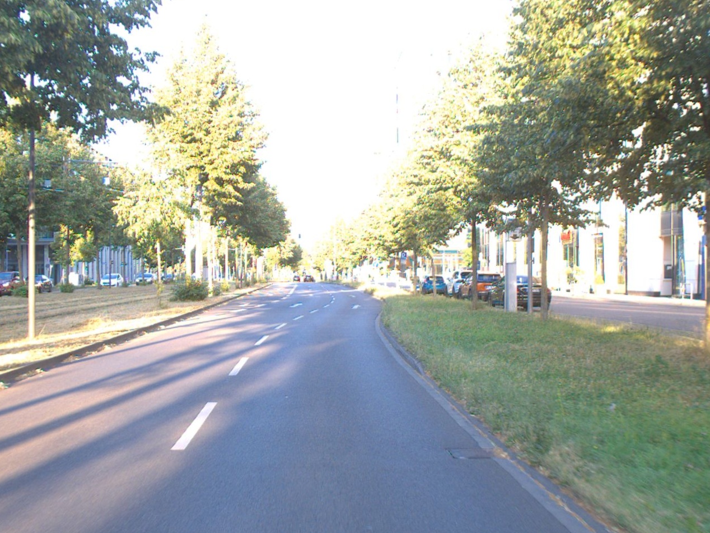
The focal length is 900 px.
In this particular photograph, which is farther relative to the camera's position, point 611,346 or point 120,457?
point 611,346

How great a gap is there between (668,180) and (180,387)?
28.8 ft

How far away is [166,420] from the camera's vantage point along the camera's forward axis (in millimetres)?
9713

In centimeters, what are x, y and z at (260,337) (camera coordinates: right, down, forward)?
(-233, 167, 2216)

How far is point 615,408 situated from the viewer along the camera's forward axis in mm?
9960

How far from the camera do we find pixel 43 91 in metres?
14.9

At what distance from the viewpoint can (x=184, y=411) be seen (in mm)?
10331

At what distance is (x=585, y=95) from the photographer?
13548 mm

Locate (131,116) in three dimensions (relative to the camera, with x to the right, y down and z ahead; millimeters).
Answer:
(-3733, -2390, 15058)

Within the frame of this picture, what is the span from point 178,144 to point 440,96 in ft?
46.5

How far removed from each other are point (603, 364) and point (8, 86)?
9.60m

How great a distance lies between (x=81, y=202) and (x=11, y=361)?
50.3 m

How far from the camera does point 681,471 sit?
6665mm

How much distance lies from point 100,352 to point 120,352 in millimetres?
368

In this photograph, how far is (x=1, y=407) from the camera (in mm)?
10292

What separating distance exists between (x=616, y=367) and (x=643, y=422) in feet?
17.1

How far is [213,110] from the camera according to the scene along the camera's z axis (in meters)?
41.1

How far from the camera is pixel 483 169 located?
84.2ft

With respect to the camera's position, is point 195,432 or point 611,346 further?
point 611,346

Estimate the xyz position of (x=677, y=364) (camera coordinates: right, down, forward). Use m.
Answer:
(4.78, 1.38, 13.50)

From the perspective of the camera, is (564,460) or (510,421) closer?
(564,460)

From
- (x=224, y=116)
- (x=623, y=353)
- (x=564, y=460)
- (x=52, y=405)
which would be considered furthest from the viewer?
(x=224, y=116)

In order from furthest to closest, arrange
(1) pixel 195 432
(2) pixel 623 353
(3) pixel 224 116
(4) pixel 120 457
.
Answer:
(3) pixel 224 116, (2) pixel 623 353, (1) pixel 195 432, (4) pixel 120 457
